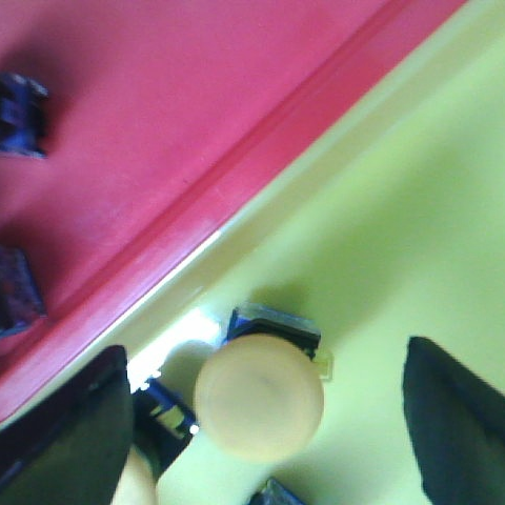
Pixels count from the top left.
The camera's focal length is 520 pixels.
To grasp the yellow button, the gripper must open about 39 millimetres.
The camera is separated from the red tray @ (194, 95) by 223 millimetres.
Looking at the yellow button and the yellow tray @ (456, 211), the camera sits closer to the yellow button.
